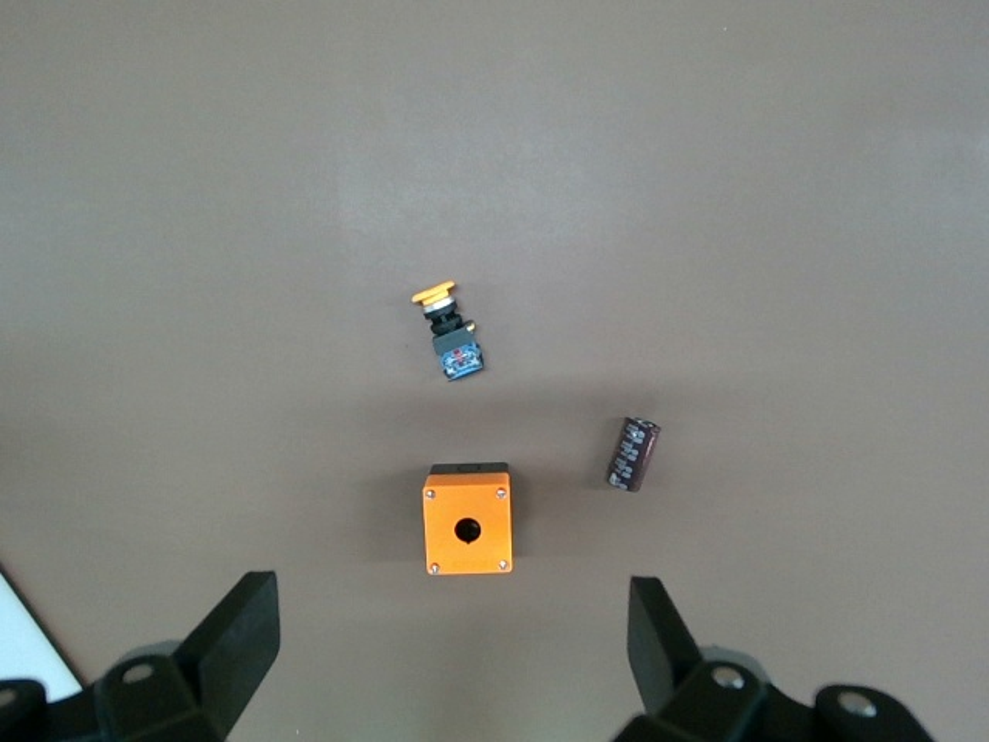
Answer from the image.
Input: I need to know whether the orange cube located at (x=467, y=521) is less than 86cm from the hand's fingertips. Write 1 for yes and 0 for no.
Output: 1
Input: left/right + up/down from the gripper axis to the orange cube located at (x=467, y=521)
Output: 1.2cm left / 10.6cm down
